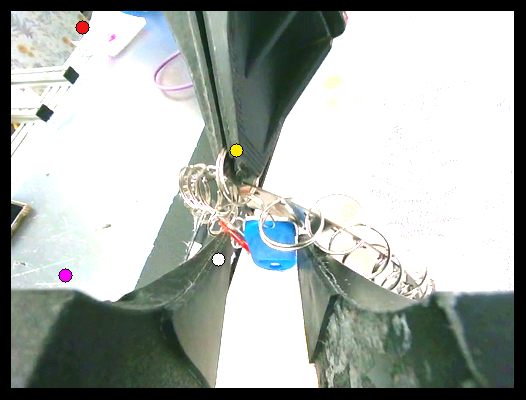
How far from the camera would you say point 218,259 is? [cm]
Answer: 10.9 centimeters
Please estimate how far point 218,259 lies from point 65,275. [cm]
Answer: 43.0 centimeters
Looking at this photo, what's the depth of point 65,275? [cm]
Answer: 43.5 centimeters
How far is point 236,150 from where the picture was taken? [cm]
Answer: 10.4 centimeters
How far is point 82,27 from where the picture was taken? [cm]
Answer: 193.0 centimeters
